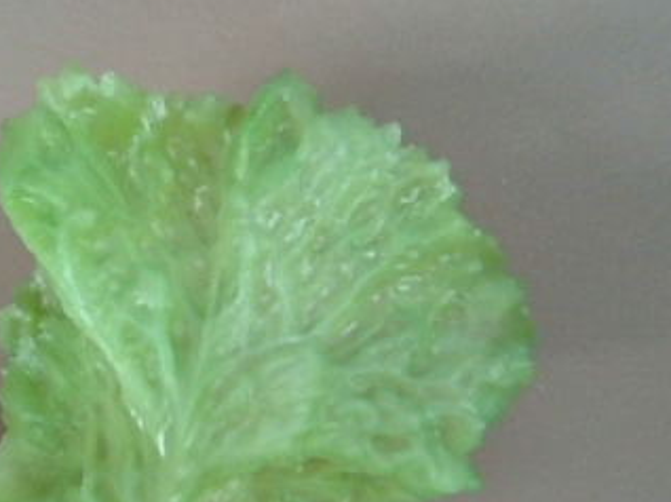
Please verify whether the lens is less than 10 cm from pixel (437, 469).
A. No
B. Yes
A
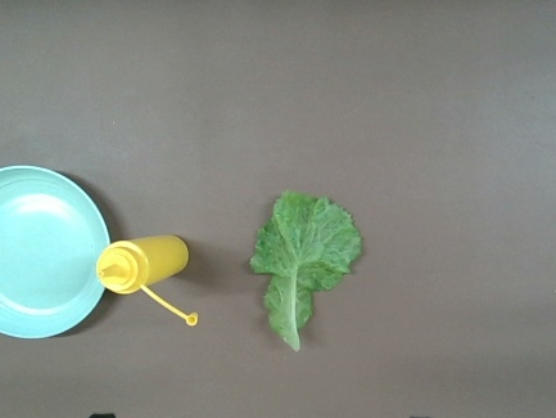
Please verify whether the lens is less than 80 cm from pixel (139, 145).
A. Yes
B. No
A
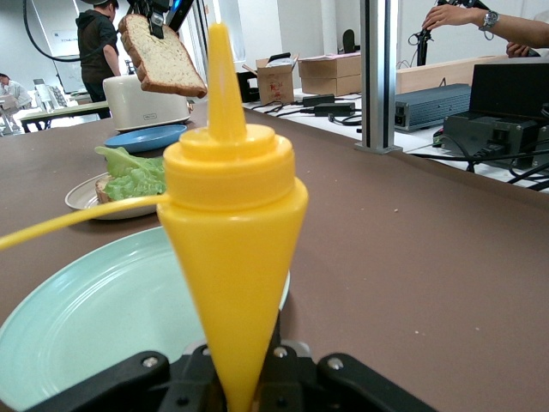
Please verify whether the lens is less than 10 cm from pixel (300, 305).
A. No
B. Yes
A
